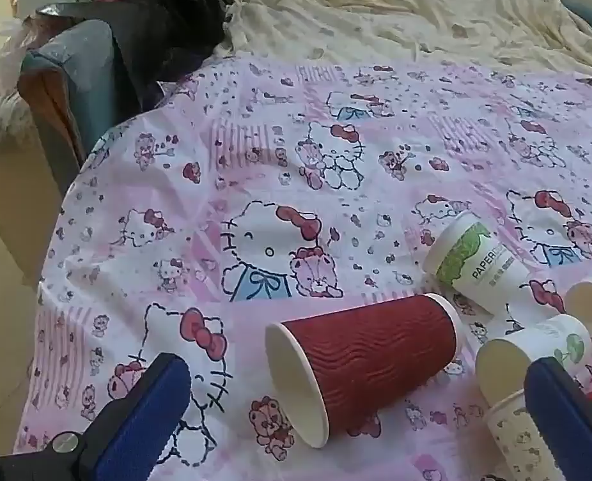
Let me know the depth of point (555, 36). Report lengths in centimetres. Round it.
98 centimetres

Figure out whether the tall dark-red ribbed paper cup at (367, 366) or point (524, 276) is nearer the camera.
the tall dark-red ribbed paper cup at (367, 366)

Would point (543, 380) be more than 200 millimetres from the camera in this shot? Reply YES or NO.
NO

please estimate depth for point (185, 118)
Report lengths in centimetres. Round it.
48 centimetres

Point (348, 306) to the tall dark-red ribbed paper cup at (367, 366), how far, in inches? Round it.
4 inches

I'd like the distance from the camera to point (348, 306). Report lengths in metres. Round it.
0.33 metres

